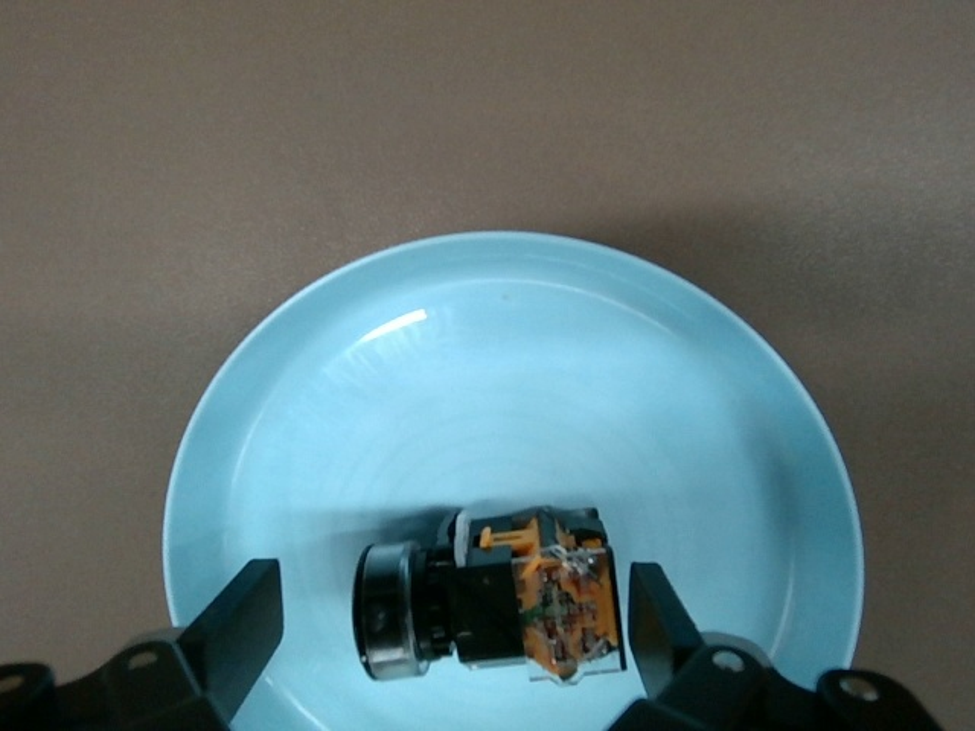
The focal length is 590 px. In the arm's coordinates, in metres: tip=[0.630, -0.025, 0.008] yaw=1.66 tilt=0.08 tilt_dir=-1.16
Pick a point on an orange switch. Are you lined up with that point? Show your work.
Orange switch: at (491, 611)
Spot straight below the gripper: (455, 595)
Offset right in the image ≈ 0.012 m
Offset up in the image ≈ 0.007 m, ignoring height (the point only appears below the landing spot because of the viewpoint)
Image right, in the arm's axes = (cos(yaw), sin(yaw)) = (cos(1.66), sin(1.66)) = (-0.089, 0.996)
Image up, in the arm's axes = (-sin(yaw), cos(yaw)) = (-0.996, -0.089)
Move = offset right * image right + offset up * image up = 0.012 * (-0.089, 0.996) + 0.007 * (-0.996, -0.089) = (-0.008, 0.011) m
Goal = tip + move = (0.630, -0.025) + (-0.008, 0.011) = (0.622, -0.014) m
Length of the move = sqrt((-0.008)^2 + 0.011^2) = 0.014 m
Lined up (within 0.02 m)? 0.014 < 0.02, so yes
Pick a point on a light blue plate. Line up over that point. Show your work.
Light blue plate: at (520, 381)
Spot straight below the gripper: (455, 595)
Offset right in the image ≈ 0.018 m
Offset up in the image ≈ 0.060 m
Image right, in the arm's axes = (cos(yaw), sin(yaw)) = (cos(1.66), sin(1.66)) = (-0.089, 0.996)
Image up, in the arm's axes = (-sin(yaw), cos(yaw)) = (-0.996, -0.089)
Move = offset right * image right + offset up * image up = 0.018 * (-0.089, 0.996) + 0.060 * (-0.996, -0.089) = (-0.061, 0.013) m
Goal = tip + move = (0.630, -0.025) + (-0.061, 0.013) = (0.569, -0.012) m
Length of the move = sqrt((-0.061)^2 + 0.013^2) = 0.062 m
Lined up before the move (within 0.02 m)? 0.062 >= 0.02, so no
